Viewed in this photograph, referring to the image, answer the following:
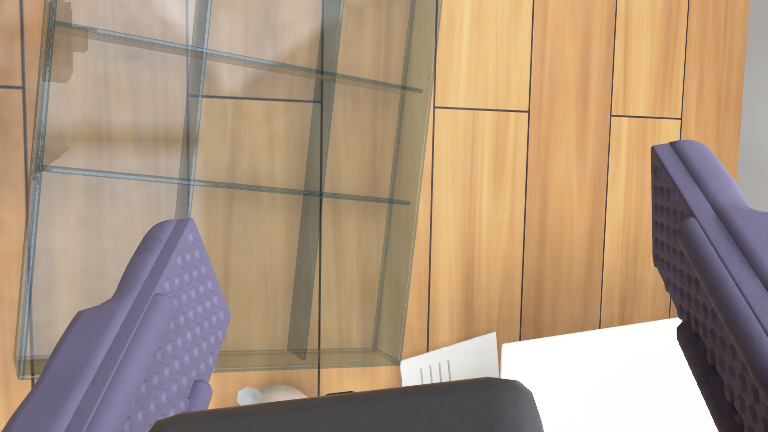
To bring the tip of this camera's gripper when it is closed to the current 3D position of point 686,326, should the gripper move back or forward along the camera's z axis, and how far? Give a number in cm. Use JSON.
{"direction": "back", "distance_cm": 2.6}

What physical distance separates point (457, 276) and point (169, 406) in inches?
27.14

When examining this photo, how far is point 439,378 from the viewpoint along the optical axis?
0.810 metres

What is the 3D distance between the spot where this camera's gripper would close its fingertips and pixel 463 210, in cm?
65.4

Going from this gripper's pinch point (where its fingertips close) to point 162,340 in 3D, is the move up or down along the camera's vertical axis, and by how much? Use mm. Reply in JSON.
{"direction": "down", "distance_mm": 18}

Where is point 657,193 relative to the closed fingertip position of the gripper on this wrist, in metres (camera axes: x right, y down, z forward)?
(0.045, -0.009, -0.015)

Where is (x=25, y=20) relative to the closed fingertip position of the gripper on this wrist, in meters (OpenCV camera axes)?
(-0.292, -0.159, 0.421)

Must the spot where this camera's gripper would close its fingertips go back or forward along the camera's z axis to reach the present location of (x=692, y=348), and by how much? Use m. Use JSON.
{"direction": "back", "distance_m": 0.031}

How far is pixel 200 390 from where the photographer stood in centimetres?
14.3

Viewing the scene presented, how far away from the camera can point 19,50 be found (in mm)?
579

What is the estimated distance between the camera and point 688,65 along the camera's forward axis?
96.2cm

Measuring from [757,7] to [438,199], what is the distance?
128.6 centimetres

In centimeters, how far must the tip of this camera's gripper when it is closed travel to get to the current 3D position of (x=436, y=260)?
64.1

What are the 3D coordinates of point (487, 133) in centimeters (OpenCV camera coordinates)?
(11.5, -9.1, 81.2)

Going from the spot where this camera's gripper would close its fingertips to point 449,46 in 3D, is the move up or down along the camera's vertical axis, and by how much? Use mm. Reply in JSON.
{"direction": "up", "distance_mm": 184}

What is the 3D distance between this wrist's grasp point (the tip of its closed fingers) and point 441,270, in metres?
0.647

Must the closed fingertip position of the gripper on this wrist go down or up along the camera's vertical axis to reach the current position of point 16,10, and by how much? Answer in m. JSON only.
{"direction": "up", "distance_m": 0.166}

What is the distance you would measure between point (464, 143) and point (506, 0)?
16.5cm

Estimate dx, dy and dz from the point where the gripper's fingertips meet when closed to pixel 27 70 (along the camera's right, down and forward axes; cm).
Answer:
(-29.2, -12.0, 42.5)

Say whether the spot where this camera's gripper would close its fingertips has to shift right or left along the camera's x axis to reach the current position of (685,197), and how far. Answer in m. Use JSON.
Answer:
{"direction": "right", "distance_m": 0.043}
